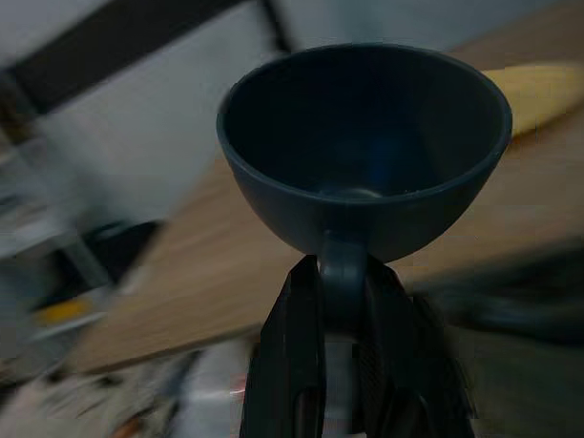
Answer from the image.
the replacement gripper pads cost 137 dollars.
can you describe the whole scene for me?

a black gripper is holding a dark bluish cup up close to the camera. behind it there's a wooden tabletop with a yellow object on it, and the background is dim and blurry. some cluttered stuff is visible around and below the table.

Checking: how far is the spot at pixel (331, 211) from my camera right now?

About 9.3 centimeters

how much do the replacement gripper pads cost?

they cost 137 dollars.

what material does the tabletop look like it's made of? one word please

wood

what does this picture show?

a dark cup held by a black gripper, with a blurry wooden table and something yellow behind it.

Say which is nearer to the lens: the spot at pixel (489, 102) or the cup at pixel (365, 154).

The spot at pixel (489, 102)

